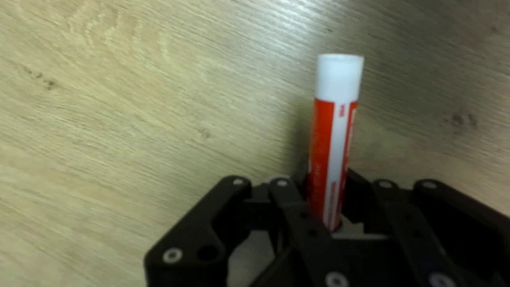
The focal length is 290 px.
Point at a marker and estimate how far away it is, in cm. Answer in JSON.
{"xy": [339, 66], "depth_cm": 11.3}
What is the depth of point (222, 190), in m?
0.121
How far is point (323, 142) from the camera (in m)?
0.129
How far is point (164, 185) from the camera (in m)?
0.231
